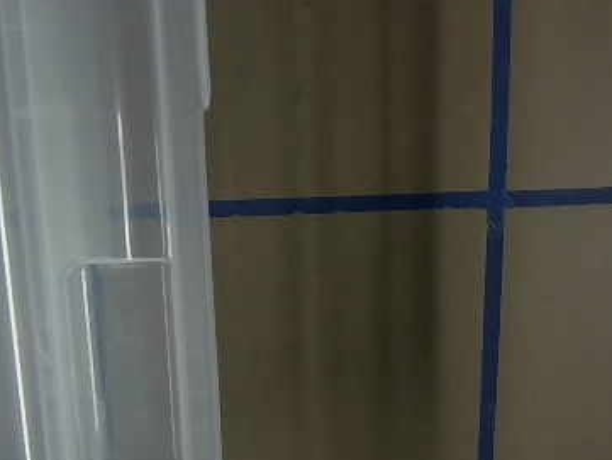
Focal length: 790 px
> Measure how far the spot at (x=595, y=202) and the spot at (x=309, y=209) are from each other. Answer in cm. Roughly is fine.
16 cm
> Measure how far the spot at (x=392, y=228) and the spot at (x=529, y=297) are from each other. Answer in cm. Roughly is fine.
9 cm
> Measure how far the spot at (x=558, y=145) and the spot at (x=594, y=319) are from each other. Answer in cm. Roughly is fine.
11 cm
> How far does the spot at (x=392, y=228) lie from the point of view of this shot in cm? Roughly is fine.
47 cm
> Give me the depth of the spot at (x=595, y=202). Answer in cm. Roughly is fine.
47 cm
